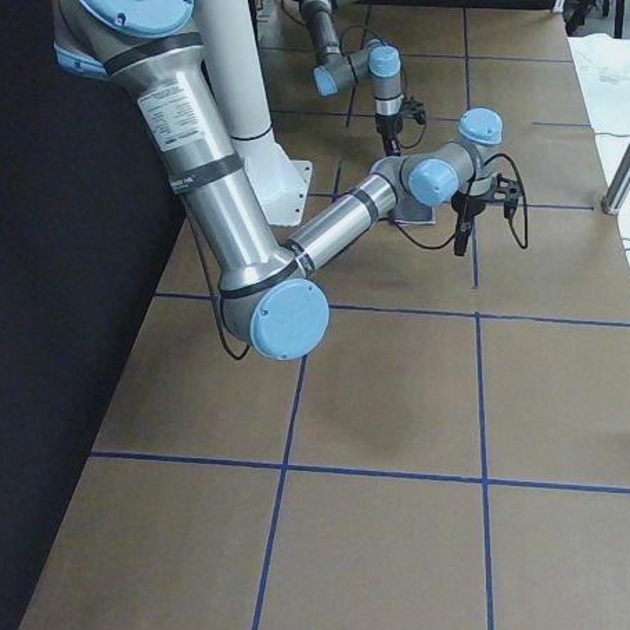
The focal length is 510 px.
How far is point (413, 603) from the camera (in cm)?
88.6
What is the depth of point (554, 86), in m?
1.816
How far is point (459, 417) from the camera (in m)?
1.084
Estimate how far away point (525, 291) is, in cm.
127.9
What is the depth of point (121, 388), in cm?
112.2
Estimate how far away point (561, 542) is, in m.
0.941
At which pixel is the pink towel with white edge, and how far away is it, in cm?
(407, 209), 142.8 cm
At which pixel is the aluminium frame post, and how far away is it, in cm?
(618, 190), 137.8 cm
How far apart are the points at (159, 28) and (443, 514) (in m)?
0.875
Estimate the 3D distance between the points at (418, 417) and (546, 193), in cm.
81.8
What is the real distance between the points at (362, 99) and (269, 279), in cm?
131.0
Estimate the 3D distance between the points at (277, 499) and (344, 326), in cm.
42.1
